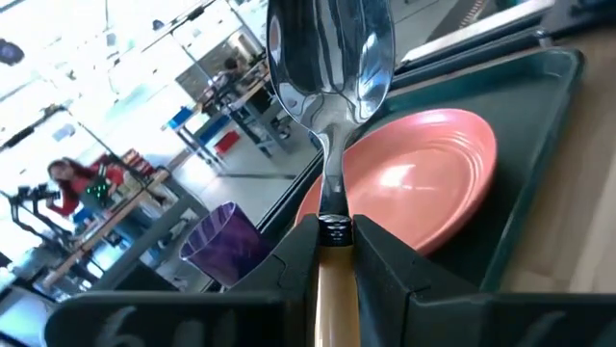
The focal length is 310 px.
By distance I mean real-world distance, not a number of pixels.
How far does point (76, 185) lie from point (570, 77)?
4026mm

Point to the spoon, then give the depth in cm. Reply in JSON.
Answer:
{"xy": [330, 58], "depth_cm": 12.2}

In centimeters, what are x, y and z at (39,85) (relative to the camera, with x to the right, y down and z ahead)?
(-299.7, -100.5, 341.8)

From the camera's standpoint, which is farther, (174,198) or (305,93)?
(174,198)

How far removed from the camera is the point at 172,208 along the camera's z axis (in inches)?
132.15

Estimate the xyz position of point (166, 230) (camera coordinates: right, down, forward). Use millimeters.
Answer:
(-1517, 576, 3266)

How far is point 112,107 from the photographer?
12.346 feet

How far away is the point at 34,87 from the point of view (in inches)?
133.63

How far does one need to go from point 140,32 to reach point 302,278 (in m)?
4.677

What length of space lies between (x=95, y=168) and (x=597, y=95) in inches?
158.11

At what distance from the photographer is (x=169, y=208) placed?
3.351 meters

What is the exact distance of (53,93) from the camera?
347.9 centimetres

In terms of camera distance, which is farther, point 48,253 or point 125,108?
point 125,108

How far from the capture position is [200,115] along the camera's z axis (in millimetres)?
4223

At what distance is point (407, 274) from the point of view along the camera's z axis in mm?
66

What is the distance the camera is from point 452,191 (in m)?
0.318

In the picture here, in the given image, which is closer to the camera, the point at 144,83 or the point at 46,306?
the point at 46,306

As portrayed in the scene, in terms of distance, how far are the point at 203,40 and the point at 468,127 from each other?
14.913 ft
